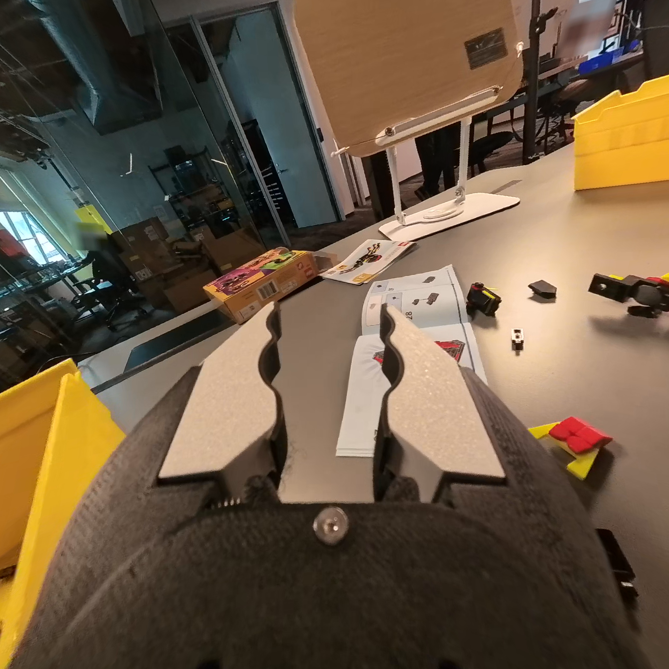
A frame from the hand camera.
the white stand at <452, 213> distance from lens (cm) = 52.1
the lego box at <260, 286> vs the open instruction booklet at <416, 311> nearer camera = open instruction booklet
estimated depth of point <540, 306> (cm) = 25.2
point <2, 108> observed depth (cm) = 357.5
